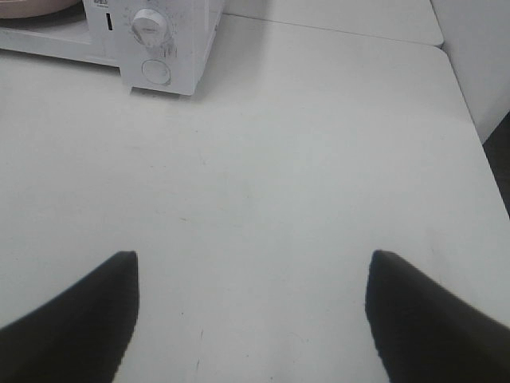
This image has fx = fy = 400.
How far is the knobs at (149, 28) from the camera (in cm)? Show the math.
Actual span ≈ 3.7 cm
Opposite edges: (132, 28), (167, 28)
Apparent span = 167 - 132 = 35 px
Depth = focal length · actual span / apparent span = 400 · 3.7 / 35 = 42.3 cm
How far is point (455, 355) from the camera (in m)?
0.076
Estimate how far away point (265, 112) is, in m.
0.536
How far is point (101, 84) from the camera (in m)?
0.537
